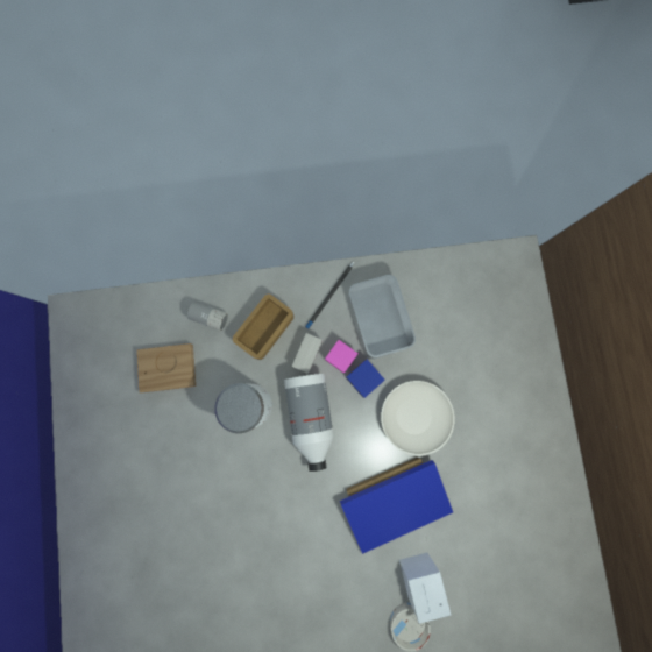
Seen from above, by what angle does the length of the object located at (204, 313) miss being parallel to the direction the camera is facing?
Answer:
~73°
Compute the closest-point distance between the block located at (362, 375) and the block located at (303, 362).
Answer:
~6.1 centimeters
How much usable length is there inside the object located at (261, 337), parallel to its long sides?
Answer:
~8.9 centimeters
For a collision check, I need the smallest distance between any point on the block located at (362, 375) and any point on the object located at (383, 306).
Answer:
~0.6 centimeters
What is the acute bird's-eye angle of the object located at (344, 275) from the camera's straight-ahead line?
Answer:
~33°
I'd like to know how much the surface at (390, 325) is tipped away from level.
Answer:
~0°
